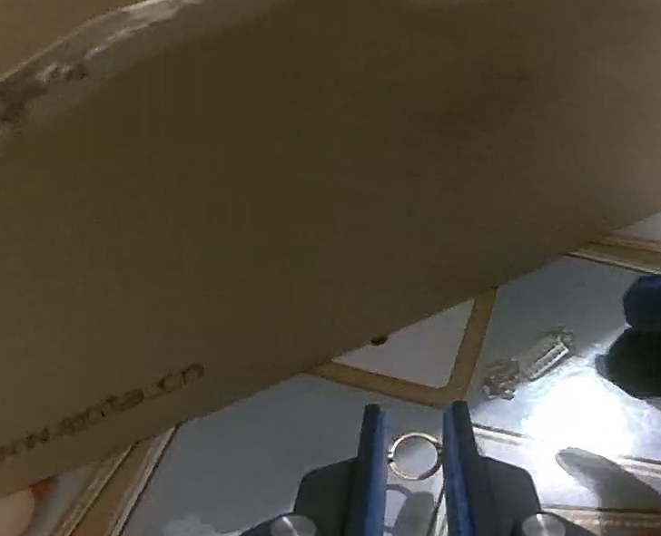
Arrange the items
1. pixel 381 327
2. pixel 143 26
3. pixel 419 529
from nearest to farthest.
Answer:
pixel 143 26 → pixel 419 529 → pixel 381 327

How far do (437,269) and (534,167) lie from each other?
3.8cm

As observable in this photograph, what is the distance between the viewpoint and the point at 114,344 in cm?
11.7

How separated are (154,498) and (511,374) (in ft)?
0.342

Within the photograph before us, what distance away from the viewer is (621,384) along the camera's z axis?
4.74 inches

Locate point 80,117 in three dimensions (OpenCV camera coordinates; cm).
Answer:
(-4.0, -2.3, 7.9)

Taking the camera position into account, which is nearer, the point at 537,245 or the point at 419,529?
the point at 419,529

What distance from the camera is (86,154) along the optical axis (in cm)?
8.4

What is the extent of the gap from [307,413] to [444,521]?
0.047m

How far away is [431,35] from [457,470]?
8.0 cm

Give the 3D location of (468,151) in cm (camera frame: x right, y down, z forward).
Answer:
(3.1, -2.7, 12.3)

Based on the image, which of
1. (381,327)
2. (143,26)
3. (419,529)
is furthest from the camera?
(381,327)

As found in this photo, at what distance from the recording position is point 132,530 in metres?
0.127

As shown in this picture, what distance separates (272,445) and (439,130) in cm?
9.0

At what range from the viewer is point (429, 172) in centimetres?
12.3

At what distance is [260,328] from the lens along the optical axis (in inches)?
5.33

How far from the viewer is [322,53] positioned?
90 mm

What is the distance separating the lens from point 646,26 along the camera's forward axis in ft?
0.381

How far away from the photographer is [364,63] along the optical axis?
0.095 m

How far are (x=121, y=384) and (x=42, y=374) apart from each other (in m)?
0.021

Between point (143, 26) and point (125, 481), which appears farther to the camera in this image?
point (125, 481)

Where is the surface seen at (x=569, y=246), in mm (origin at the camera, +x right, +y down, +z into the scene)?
(80, -8, 175)

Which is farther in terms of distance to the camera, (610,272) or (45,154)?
(610,272)
